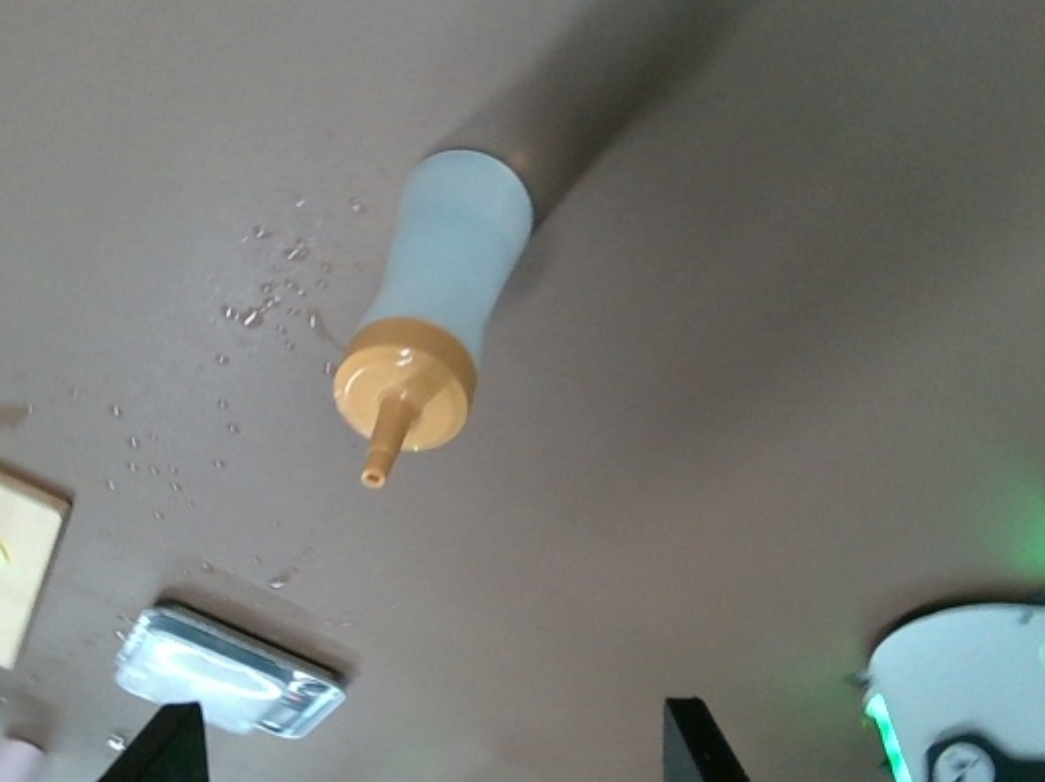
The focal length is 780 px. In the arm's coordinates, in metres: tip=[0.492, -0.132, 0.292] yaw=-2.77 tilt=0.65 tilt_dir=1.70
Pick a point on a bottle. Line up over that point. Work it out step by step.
Bottle: at (438, 293)
Where the gripper would land: (563, 139)
Error right in the picture ≈ -0.038 m
Error up in the picture ≈ -0.016 m
Picture right, in the arm's axes = (cos(yaw), sin(yaw)) = (cos(-2.77), sin(-2.77)) = (-0.932, -0.363)
Picture up, in the arm's axes = (-sin(yaw), cos(yaw)) = (0.363, -0.932)
Move = error right × picture right + error up × picture up = -0.038 × (-0.932, -0.363) + (-0.016) × (0.363, -0.932) = (0.030, 0.029) m
Target = tip + move = (0.492, -0.132) + (0.030, 0.029) = (0.522, -0.103) m
Length of the move = √(0.030² + 0.029²) = 0.042 m
Lined up already (within 0.02 m)? 0.042 ≥ 0.02, so no
